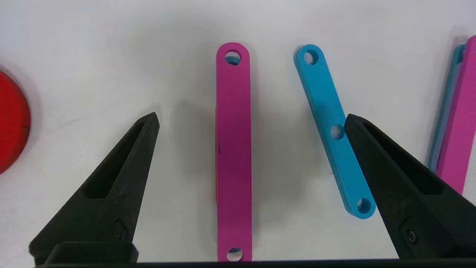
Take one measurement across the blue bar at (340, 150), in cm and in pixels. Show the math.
Actual size ~ 11.7 cm
Endpoints: (304, 46), (365, 218)
Size in pixels = sqrt((365 - 304)**2 + (218 - 46)**2) = 182 px
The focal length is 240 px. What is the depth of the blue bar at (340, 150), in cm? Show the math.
Depth = focal length * actual size / size in pixels = 240 * 11.7 / 182 = 15.4 cm
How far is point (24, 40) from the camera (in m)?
0.132
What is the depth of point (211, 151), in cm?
14.6
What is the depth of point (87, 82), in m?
0.137
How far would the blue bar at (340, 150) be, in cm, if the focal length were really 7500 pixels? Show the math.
Depth = focal length * actual size / size in pixels = 7500 * 11.7 / 182 = 482.1 cm
